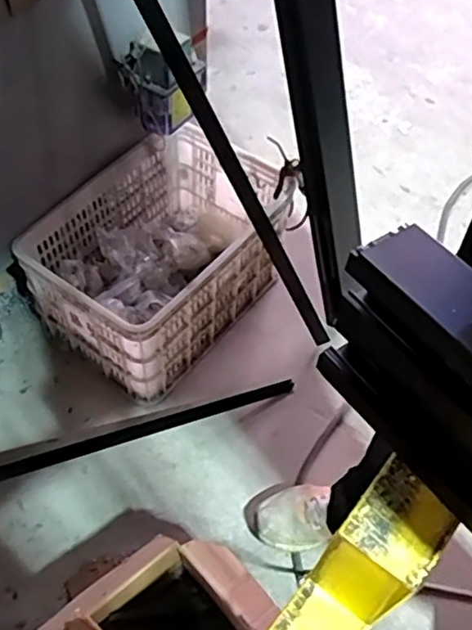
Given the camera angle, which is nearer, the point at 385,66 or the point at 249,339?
the point at 249,339

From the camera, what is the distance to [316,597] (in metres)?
0.370

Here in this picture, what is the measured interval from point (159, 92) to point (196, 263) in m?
0.402

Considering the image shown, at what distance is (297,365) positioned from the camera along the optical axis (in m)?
1.400

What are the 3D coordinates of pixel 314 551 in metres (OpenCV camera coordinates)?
(0.142, 0.432, 1.152)

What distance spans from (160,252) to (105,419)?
449 mm

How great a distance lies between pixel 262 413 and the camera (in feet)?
4.378

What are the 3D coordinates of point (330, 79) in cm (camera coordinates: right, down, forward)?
(17.2, -42.9, 118.1)

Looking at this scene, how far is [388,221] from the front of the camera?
1.704m

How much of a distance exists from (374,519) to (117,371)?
41.74 inches

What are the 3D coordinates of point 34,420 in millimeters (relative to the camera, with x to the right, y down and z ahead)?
(-436, 228, 1345)

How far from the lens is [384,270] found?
0.895 feet

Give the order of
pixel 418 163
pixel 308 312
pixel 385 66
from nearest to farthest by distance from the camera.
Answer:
pixel 308 312, pixel 418 163, pixel 385 66

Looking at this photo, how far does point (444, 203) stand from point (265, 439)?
0.852 m

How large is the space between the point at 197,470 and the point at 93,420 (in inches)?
9.64

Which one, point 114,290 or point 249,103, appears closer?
point 114,290

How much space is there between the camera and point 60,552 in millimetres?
1170

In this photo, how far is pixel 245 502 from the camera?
1.217 meters

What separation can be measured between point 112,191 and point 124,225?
117 millimetres

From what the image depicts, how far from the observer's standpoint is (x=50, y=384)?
1.385m

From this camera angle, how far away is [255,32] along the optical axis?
7.187 ft

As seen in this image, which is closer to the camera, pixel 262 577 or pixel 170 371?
pixel 262 577

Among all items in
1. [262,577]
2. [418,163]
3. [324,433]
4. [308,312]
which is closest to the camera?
[262,577]
